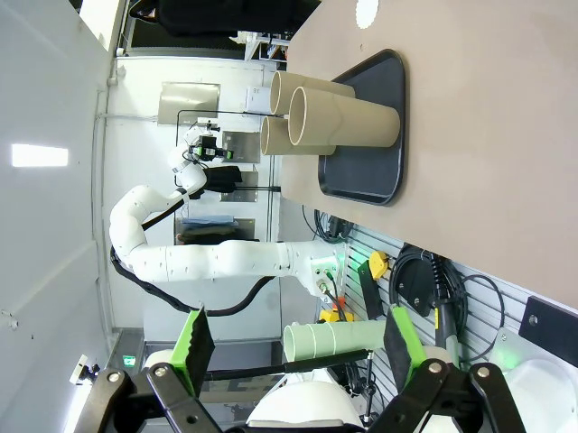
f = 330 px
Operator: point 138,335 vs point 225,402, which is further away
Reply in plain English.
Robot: Of point 138,335 and point 225,402, the more distant from the viewpoint is point 138,335.
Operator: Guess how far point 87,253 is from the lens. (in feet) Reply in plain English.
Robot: Looking through the camera, point 87,253 is about 10.4 ft away.
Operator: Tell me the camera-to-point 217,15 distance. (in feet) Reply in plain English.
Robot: In this image, the depth of point 217,15 is roughly 6.3 ft.
